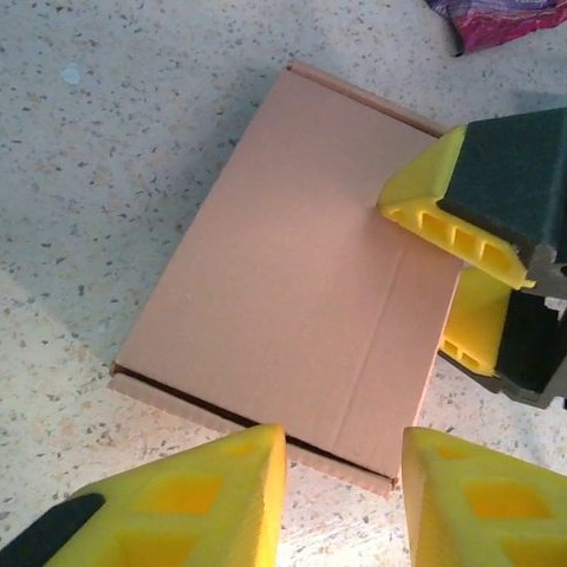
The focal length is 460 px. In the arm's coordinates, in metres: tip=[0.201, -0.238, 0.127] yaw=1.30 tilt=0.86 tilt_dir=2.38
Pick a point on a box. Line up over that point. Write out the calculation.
Box: at (294, 313)
Going straight down, the gripper lands at: (213, 425)
Error right in the picture ≈ 0.013 m
Error up in the picture ≈ 0.040 m
Picture right, in the arm's axes = (cos(yaw), sin(yaw)) = (cos(1.30), sin(1.30)) = (0.267, 0.964)
Picture up, in the arm's axes = (-sin(yaw), cos(yaw)) = (-0.964, 0.267)
Move = error right × picture right + error up × picture up = 0.013 × (0.267, 0.964) + 0.040 × (-0.964, 0.267) = (-0.035, 0.023) m
New position = tip + move = (0.201, -0.238) + (-0.035, 0.023) = (0.166, -0.215) m
Distance to move = √((-0.035)² + 0.023²) = 0.042 m
Lined up before moving (within 0.02 m)? 0.042 ≥ 0.02, so no
